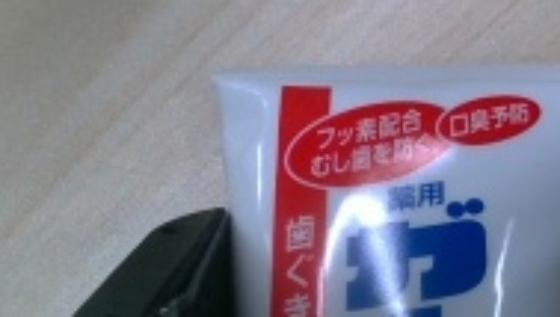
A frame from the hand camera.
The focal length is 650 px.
**How much further away from here is the spot at (173, 114) than the spot at (463, 128)? Answer in m.**
About 0.023 metres.

**How much further away from here is the spot at (51, 262) than the spot at (407, 312)? Answer in m.**
About 0.031 metres.

**How much further away from here is the spot at (102, 96) than the spot at (309, 105)? Answer in m.**
About 0.020 metres.

**What distance separates the spot at (312, 93) from the camera? Answer in m.**
About 0.101 metres.

